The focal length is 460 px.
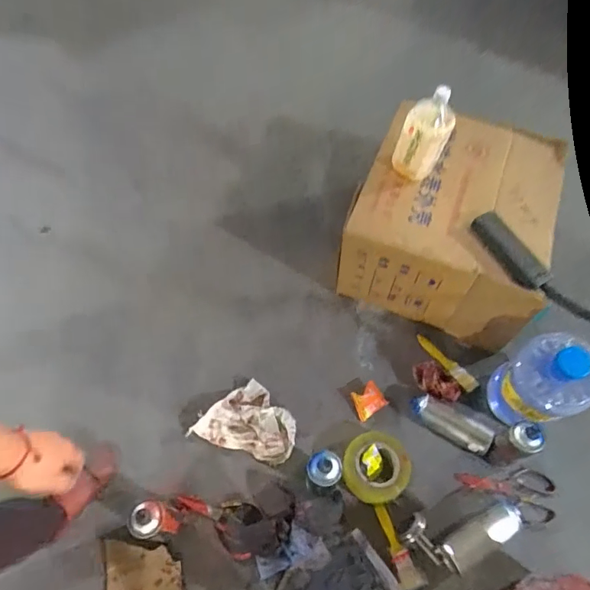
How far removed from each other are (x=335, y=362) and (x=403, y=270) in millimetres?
288

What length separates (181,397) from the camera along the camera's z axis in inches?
44.38

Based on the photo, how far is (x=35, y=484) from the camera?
51.9 cm

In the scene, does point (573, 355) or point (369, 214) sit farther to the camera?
point (369, 214)

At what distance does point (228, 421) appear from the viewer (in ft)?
3.512

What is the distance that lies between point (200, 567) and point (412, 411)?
0.551 metres

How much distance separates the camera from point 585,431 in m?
1.102

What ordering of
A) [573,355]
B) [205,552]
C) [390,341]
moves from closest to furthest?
[573,355], [205,552], [390,341]

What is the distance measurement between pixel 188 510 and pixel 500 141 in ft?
3.571

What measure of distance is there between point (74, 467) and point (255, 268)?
93.0cm

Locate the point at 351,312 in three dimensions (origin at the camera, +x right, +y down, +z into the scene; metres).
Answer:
(0.145, 0.046, 1.194)

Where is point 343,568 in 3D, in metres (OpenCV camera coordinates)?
(0.076, 0.427, 0.722)

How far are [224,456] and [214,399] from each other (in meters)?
0.135

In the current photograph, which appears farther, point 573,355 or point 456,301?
point 456,301

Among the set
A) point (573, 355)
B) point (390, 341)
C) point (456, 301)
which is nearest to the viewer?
point (573, 355)

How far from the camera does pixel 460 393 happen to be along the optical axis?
1050mm

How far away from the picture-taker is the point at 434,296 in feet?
3.507

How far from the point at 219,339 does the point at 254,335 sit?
101 mm

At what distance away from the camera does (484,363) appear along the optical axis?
1.160m

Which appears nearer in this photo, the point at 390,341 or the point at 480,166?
the point at 480,166

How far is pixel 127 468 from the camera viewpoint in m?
1.046

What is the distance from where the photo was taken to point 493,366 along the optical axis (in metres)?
1.152

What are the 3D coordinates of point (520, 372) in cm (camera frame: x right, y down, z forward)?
(44.5, 15.3, 91.0)
